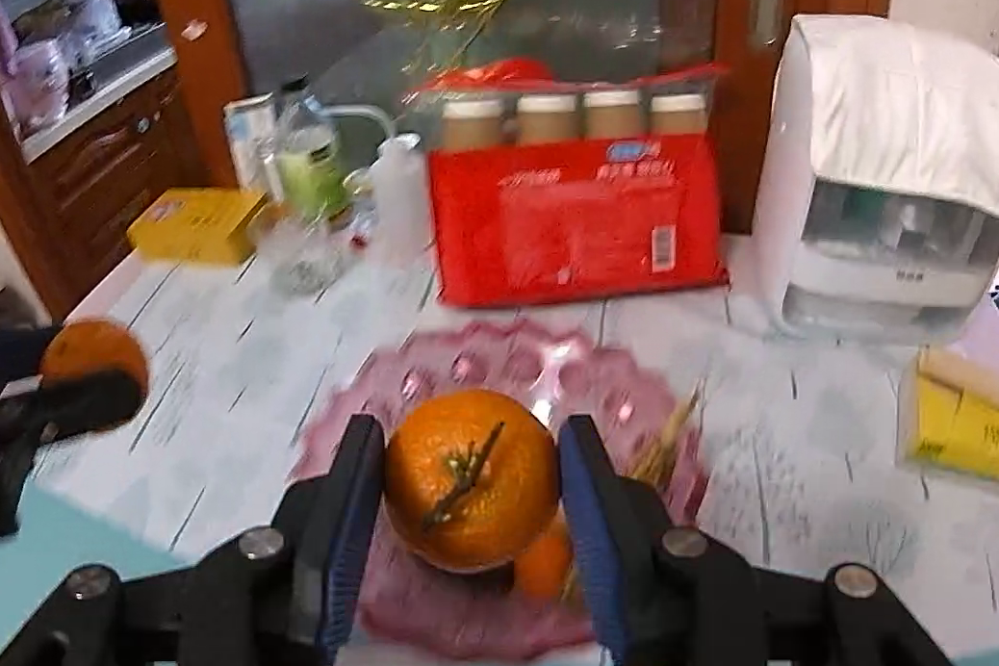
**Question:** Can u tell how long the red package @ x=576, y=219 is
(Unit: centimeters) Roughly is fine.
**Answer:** 28

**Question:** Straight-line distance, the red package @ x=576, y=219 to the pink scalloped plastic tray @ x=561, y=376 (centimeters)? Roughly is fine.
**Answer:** 15

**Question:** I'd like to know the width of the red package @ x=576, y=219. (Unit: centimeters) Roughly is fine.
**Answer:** 15

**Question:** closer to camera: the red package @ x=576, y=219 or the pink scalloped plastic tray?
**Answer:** pink scalloped plastic tray

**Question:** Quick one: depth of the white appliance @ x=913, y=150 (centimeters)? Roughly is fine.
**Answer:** 35

